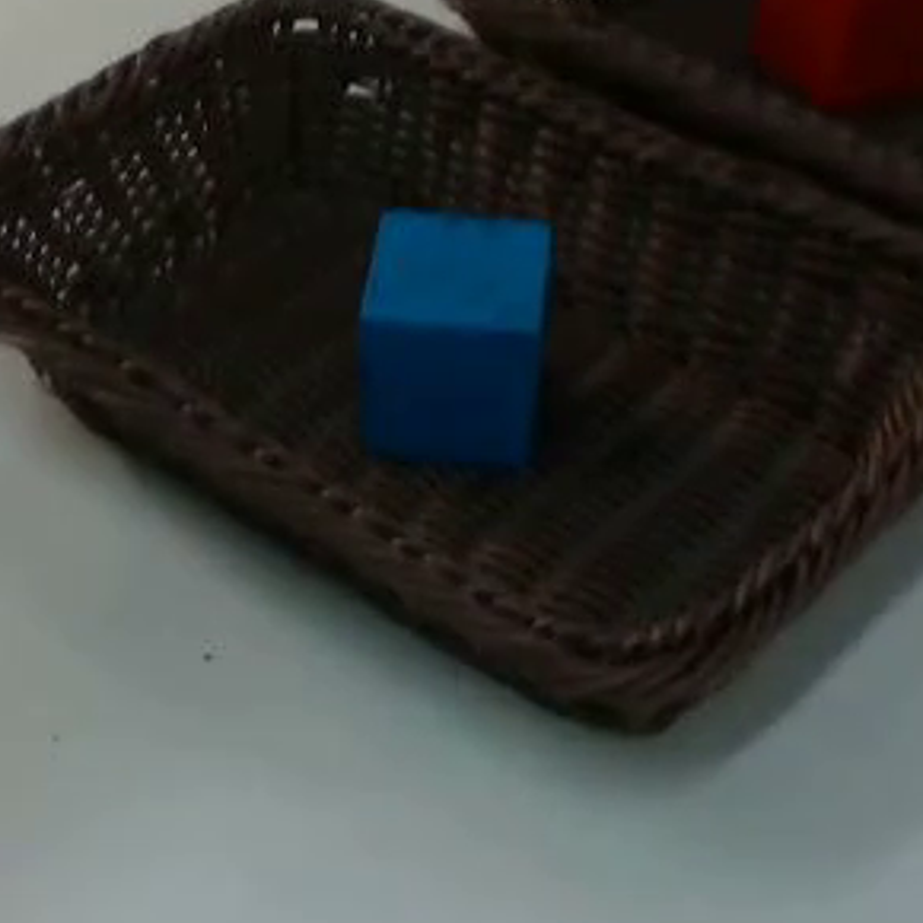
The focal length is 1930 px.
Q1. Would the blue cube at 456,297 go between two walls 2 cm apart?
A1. Nope

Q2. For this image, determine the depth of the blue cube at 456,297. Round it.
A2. 53 cm

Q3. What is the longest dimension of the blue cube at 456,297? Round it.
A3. 7 cm

